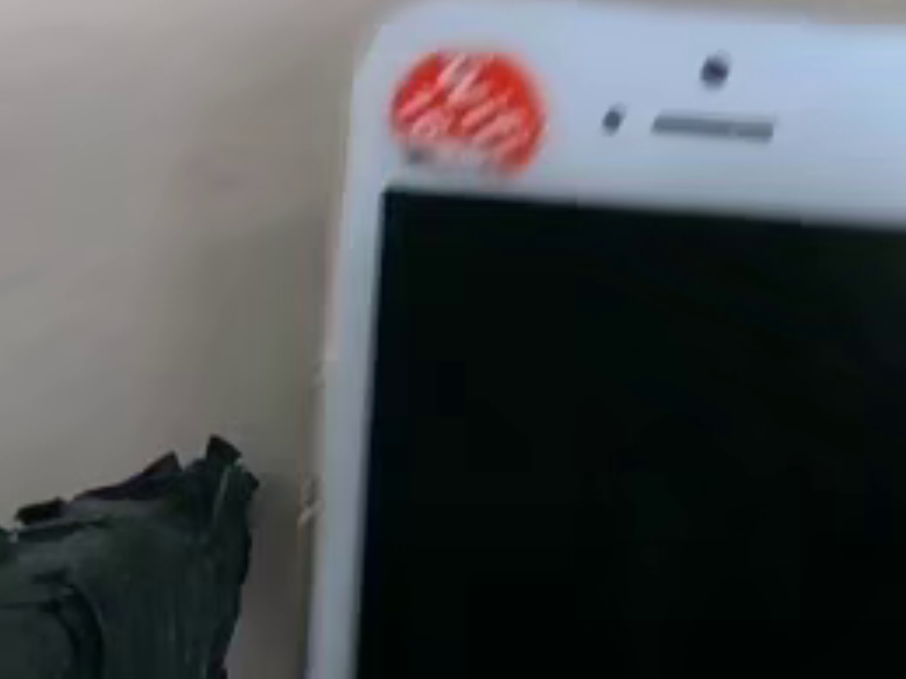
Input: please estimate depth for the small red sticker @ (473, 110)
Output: 104 millimetres.
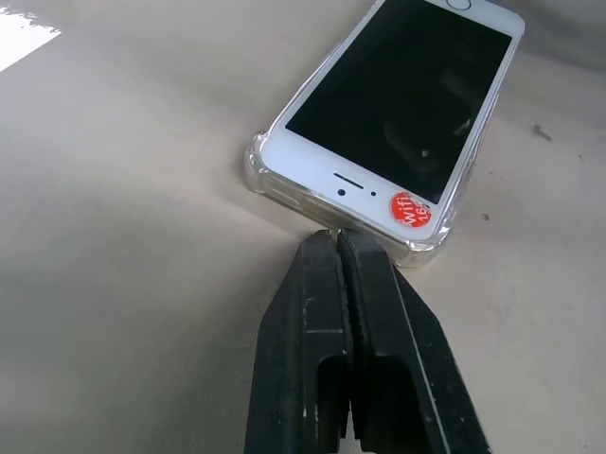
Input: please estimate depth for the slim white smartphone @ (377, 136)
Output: 113 millimetres.
